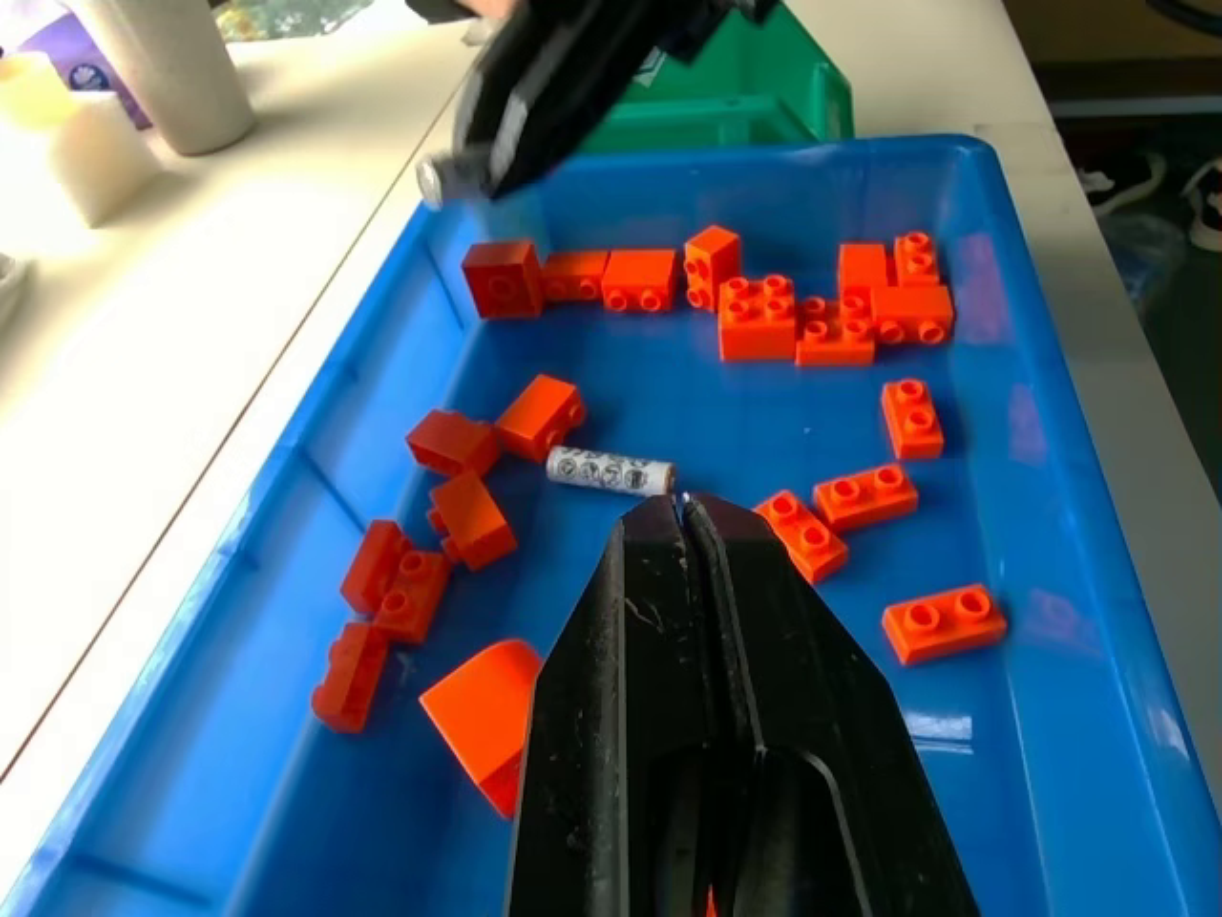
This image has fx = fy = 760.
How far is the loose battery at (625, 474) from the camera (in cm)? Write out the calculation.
Physical size ≈ 4.8 cm
Opposite edges: (546, 463), (674, 482)
Apparent size = √((674 - 546)² + (482 - 463)²) = 129 px
Depth = focal length × physical size / apparent size = 760 × 4.8 / 129 = 28.3 cm
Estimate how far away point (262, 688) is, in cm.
21.0
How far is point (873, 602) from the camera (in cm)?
22.3
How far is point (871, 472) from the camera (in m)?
0.24
